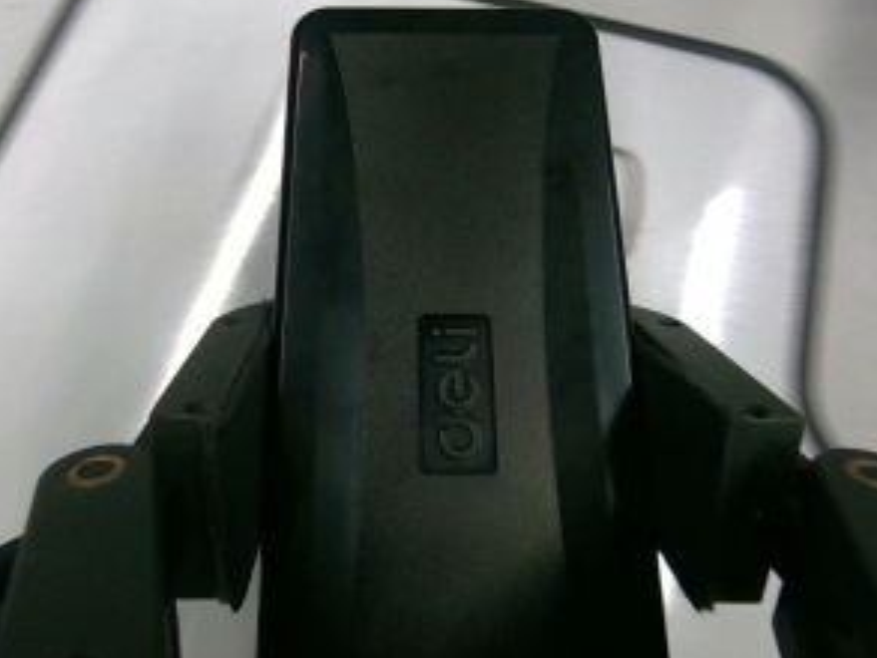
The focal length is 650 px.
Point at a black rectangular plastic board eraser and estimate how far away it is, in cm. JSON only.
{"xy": [459, 554], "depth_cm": 7.2}
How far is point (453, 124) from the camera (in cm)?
8.8
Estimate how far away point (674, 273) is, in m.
0.121
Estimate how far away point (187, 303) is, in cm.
12.2
